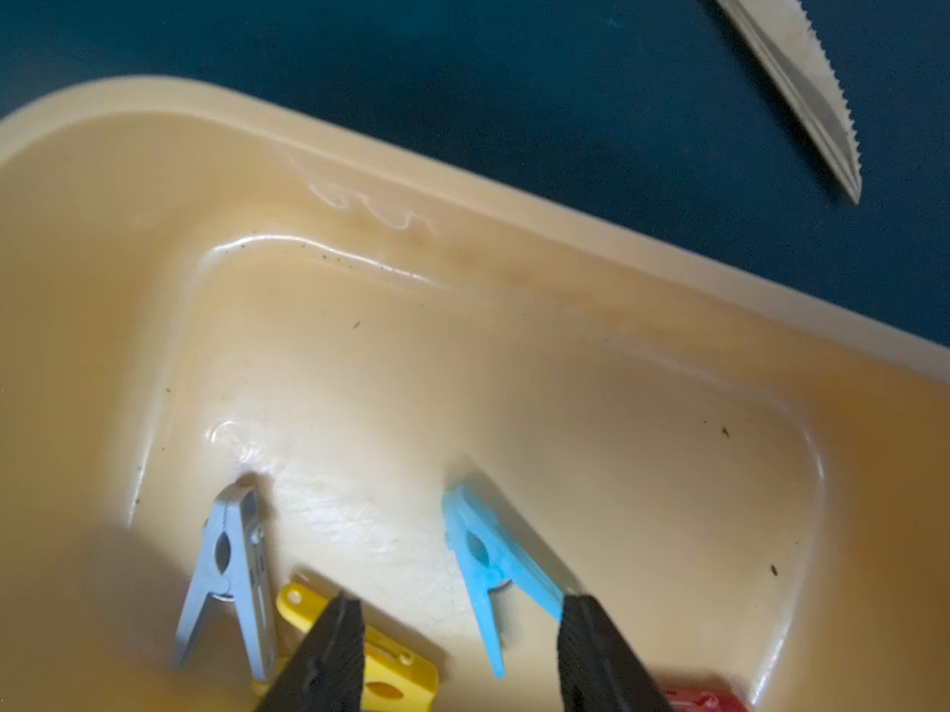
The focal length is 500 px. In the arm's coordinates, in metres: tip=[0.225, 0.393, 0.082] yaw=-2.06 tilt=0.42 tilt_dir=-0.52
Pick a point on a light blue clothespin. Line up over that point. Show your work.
Light blue clothespin: at (491, 557)
Where the gripper would land: (454, 513)
Offset right in the image ≈ 0.012 m
Offset up in the image ≈ -0.012 m
Image right, in the arm's axes = (cos(yaw), sin(yaw)) = (cos(-2.06), sin(-2.06)) = (-0.470, -0.883)
Image up, in the arm's axes = (-sin(yaw), cos(yaw)) = (0.883, -0.470)
Move = offset right × image right + offset up × image up = 0.012 × (-0.470, -0.883) + (-0.012) × (0.883, -0.470) = (-0.016, -0.005) m
Target = tip + move = (0.225, 0.393) + (-0.016, -0.005) = (0.209, 0.388) m
Length of the move = √((-0.016)² + (-0.005)²) = 0.017 m
Already lined up (within 0.02 m)? 0.017 < 0.02, so yes
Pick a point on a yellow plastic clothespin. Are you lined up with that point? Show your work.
Yellow plastic clothespin: at (402, 678)
Where the gripper would land: (454, 513)
Offset right in the image ≈ -0.016 m
Offset up in the image ≈ -0.046 m
Image right, in the arm's axes = (cos(yaw), sin(yaw)) = (cos(-2.06), sin(-2.06)) = (-0.470, -0.883)
Image up, in the arm's axes = (-sin(yaw), cos(yaw)) = (0.883, -0.470)
Move = offset right × image right + offset up × image up = -0.016 × (-0.470, -0.883) + (-0.046) × (0.883, -0.470) = (-0.033, 0.036) m
Target = tip + move = (0.225, 0.393) + (-0.033, 0.036) = (0.192, 0.429) m
Length of the move = √((-0.033)² + 0.036²) = 0.049 m
Lined up (within 0.02 m)? 0.049 ≥ 0.02, so no
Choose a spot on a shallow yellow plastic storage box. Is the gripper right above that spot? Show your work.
Shallow yellow plastic storage box: at (200, 292)
Where the gripper would land: (454, 513)
Offset right in the image ≈ -0.081 m
Offset up in the image ≈ 0.065 m
Image right, in the arm's axes = (cos(yaw), sin(yaw)) = (cos(-2.06), sin(-2.06)) = (-0.470, -0.883)
Image up, in the arm's axes = (-sin(yaw), cos(yaw)) = (0.883, -0.470)
Move = offset right × image right + offset up × image up = -0.081 × (-0.470, -0.883) + 0.065 × (0.883, -0.470) = (0.095, 0.041) m
Target = tip + move = (0.225, 0.393) + (0.095, 0.041) = (0.320, 0.434) m
Length of the move = √(0.095² + 0.041²) = 0.103 m
Lined up (within 0.02 m)? 0.103 ≥ 0.02, so no
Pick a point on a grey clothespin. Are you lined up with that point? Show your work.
Grey clothespin: at (229, 576)
Where the gripper would land: (454, 513)
Offset right in the image ≈ -0.069 m
Offset up in the image ≈ -0.015 m
Image right, in the arm's axes = (cos(yaw), sin(yaw)) = (cos(-2.06), sin(-2.06)) = (-0.470, -0.883)
Image up, in the arm's axes = (-sin(yaw), cos(yaw)) = (0.883, -0.470)
Move = offset right × image right + offset up × image up = -0.069 × (-0.470, -0.883) + (-0.015) × (0.883, -0.470) = (0.019, 0.068) m
Target = tip + move = (0.225, 0.393) + (0.019, 0.068) = (0.244, 0.461) m
Length of the move = √(0.019² + 0.068²) = 0.071 m
Lined up (within 0.02 m)? 0.071 ≥ 0.02, so no
